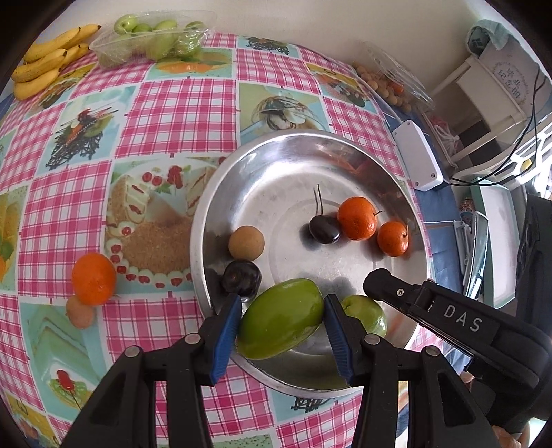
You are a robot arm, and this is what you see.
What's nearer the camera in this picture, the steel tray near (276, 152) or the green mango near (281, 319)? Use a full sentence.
Depth-wise, of the steel tray near (276, 152) and the green mango near (281, 319), the nearer is the green mango.
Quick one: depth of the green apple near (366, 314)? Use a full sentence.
The estimated depth of the green apple near (366, 314) from the camera is 0.153 meters.
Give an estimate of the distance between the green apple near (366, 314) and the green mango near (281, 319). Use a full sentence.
The distance of the green apple near (366, 314) from the green mango near (281, 319) is about 0.086 meters.
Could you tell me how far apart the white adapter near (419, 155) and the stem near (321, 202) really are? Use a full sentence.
The segment joining the white adapter near (419, 155) and the stem near (321, 202) has a length of 0.211 meters.
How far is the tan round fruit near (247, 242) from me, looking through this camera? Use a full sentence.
Seen from the camera, the tan round fruit near (247, 242) lies at a depth of 0.148 meters.
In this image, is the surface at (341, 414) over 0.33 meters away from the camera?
no
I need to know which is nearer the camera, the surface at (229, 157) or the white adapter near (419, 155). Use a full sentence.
When the surface at (229, 157) and the white adapter near (419, 155) are compared by distance to the camera, the closer is the surface at (229, 157).
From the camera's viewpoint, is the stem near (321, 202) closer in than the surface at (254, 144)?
no
